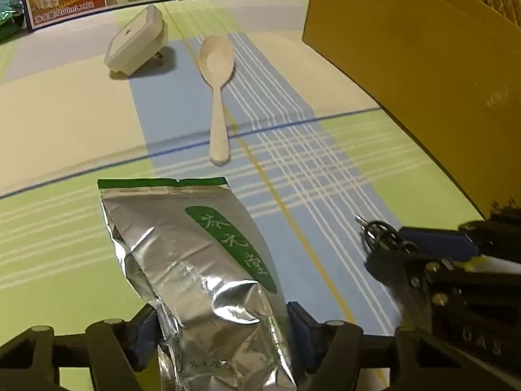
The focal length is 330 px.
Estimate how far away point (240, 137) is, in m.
0.250
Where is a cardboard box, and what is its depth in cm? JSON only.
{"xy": [480, 95], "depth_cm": 18.4}
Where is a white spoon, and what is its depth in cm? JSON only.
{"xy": [217, 48], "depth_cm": 29.7}
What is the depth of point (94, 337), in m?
0.088
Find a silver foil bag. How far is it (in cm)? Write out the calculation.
Pixel: (192, 252)
Opposite edges: (148, 302), (272, 263)
Size in the image = sqrt((272 - 148)^2 + (302 - 263)^2) = 130 px
True size: about 5.3 cm
Depth = focal length * true size / size in the image = 330 * 5.3 / 130 = 13.5 cm
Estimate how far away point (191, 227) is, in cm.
13.6
